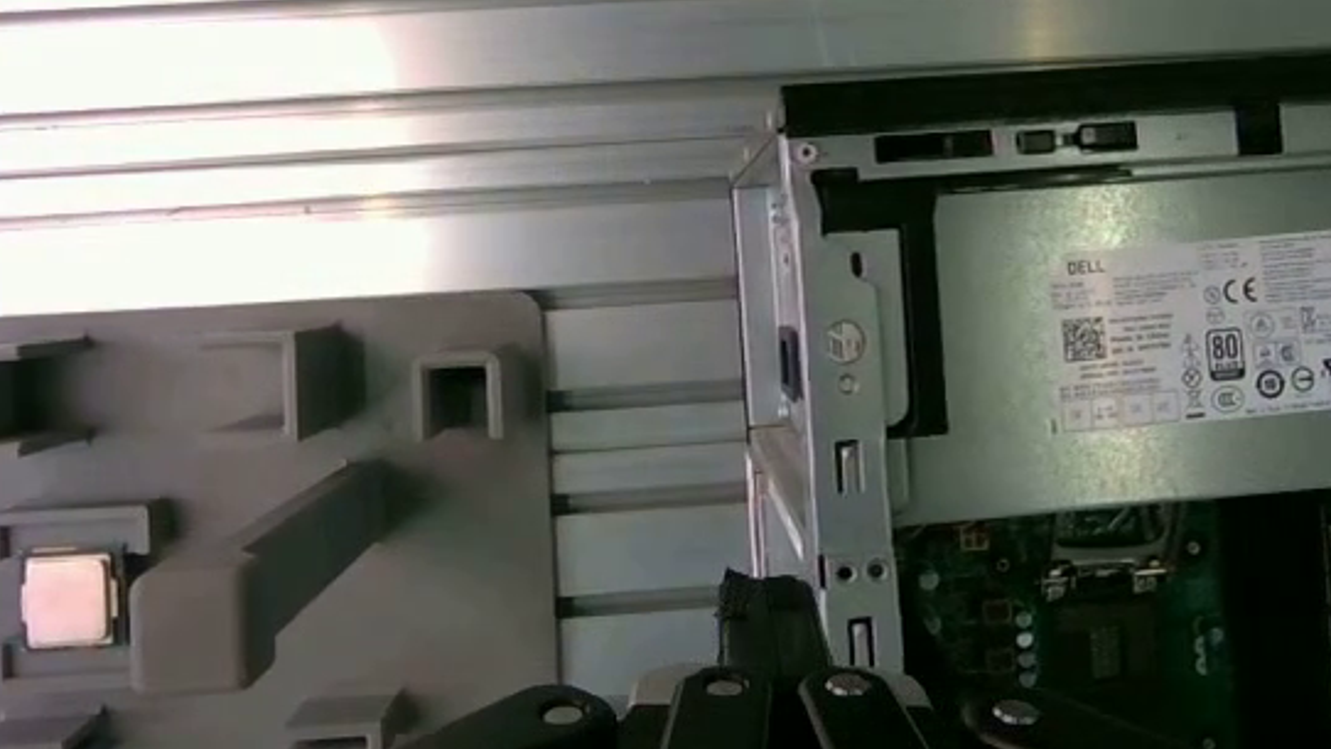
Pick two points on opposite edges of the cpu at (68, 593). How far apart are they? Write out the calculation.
Physical size ≈ 3.4 cm
Edge pixels: (68, 551), (68, 647)
Apparent size = 647 - 551 = 96 px
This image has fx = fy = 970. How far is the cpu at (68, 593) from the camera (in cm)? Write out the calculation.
Distance from the camera = focal length · physical size / apparent size = 970 · 3.4 / 96 = 34.4 cm
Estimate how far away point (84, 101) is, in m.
0.373
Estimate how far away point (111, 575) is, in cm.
34.9
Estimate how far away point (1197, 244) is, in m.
0.228
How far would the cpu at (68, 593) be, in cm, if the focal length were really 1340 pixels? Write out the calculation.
Distance from the camera = focal length · physical size / apparent size = 1340 · 3.4 / 96 = 47.5 cm
